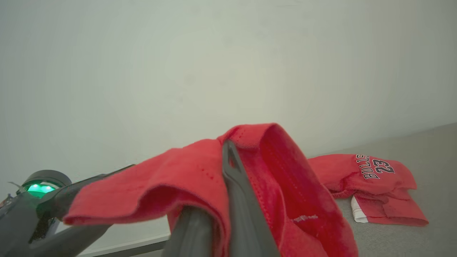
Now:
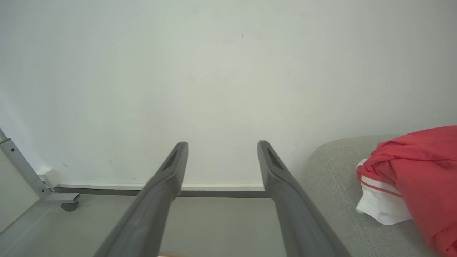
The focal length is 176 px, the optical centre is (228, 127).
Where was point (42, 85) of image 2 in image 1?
out of view
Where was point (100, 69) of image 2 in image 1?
[44, 131]
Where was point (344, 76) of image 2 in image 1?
[261, 119]
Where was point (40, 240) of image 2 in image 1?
out of view
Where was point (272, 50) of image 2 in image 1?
[206, 105]
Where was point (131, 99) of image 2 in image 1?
[78, 156]
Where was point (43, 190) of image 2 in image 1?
out of view
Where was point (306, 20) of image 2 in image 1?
[227, 83]
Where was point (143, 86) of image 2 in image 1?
[91, 143]
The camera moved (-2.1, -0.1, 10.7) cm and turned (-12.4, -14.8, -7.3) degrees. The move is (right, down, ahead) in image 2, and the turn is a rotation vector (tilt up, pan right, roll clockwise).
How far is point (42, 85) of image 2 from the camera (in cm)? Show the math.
Same point in image 1: out of view, so can't triangulate
Depth by eye ≈ 57.4 cm
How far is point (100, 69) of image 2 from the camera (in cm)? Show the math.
Same point in image 1: (44, 131)
Lens distortion: too large to triangulate
Depth by eye ≈ 52.8 cm
